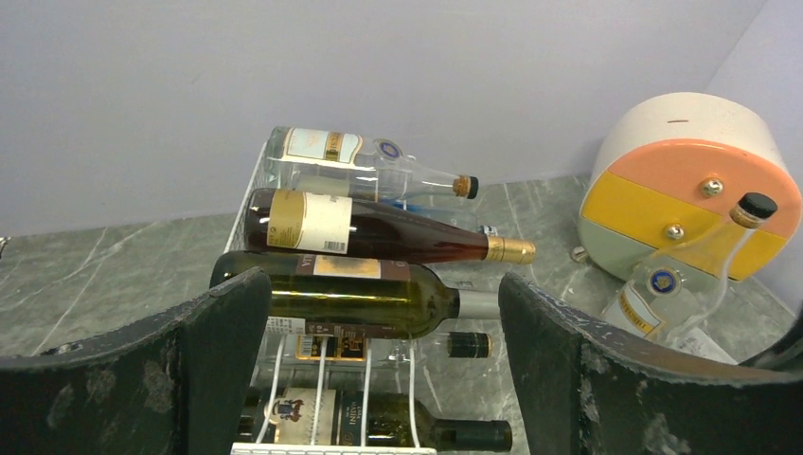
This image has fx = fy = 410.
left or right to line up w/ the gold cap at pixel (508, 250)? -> Right for the gold cap at pixel (508, 250).
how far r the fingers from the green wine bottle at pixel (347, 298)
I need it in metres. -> 0.218 m, roughly.
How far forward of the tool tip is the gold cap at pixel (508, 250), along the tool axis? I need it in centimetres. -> About 19.9 cm along the axis.
